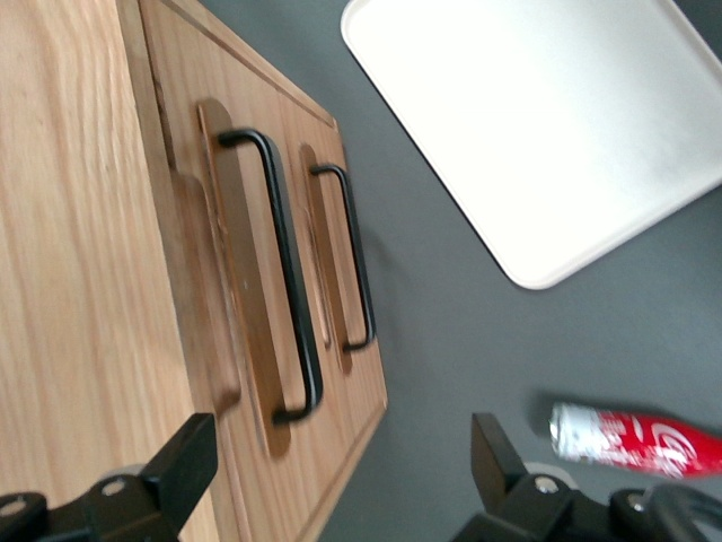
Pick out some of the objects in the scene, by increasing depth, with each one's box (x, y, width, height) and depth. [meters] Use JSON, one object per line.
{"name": "wooden cabinet", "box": [0, 0, 386, 541], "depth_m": 0.194}
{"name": "red soda can", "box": [551, 403, 171, 76], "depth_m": 0.413}
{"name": "white tray", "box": [342, 0, 380, 289], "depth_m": 0.459}

